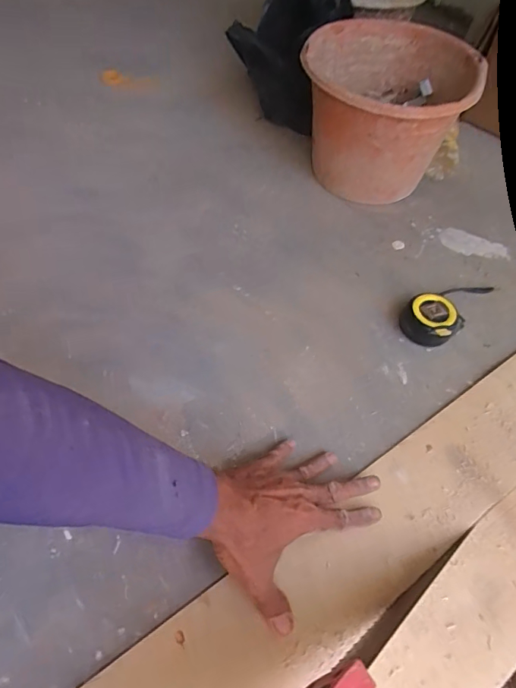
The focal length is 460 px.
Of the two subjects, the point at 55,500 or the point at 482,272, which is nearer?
the point at 55,500

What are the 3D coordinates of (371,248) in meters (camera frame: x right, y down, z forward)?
(0.177, -0.148, 0.724)

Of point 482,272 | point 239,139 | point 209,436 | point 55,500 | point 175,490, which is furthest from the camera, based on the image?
point 239,139

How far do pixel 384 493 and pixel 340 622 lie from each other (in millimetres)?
134

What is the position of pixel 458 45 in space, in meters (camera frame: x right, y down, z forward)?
(0.326, -0.483, 0.754)

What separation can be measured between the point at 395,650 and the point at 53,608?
31.6 centimetres

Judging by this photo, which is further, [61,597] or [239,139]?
[239,139]

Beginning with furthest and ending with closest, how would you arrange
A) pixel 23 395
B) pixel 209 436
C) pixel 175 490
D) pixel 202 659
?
1. pixel 209 436
2. pixel 202 659
3. pixel 175 490
4. pixel 23 395

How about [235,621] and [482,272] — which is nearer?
[235,621]

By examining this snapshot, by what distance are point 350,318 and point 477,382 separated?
180mm

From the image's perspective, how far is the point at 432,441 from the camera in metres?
0.540

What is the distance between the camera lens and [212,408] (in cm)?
55.5

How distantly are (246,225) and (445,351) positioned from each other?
1.169 feet

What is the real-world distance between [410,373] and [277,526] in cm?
28.6

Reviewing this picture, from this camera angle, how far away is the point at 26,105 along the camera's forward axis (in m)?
0.958

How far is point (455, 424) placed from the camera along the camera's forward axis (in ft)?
1.812

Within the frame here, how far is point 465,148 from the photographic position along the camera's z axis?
0.906m

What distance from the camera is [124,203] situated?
755mm

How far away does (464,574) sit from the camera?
0.459m

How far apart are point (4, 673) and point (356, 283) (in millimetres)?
589

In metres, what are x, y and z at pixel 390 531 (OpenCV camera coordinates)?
(0.136, 0.193, 0.478)

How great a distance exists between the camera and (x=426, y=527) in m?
0.481

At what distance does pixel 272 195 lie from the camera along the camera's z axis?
2.642ft
